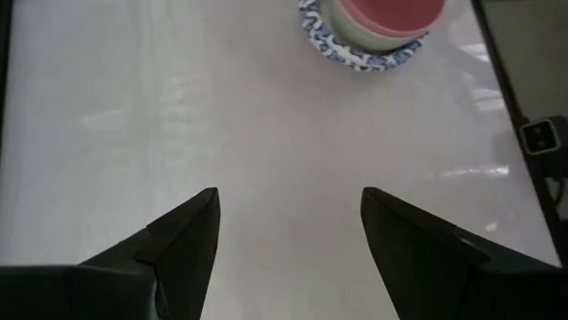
how far left-right is the pink bowl at pixel (392, 1) relative to the hand
I need it in cm. A rough figure will do. Reply in plain English.
Looks like 15cm to the right.
How far from the tips of my gripper is the blue-patterned white bowl at pixel (362, 60) (cm)? A rough figure will do. Reply in plain English.
Something like 35cm.
What's the depth to the pink bowl at pixel (392, 1) (cm)? A rough figure will do. Reply in plain English.
It's about 39cm away.
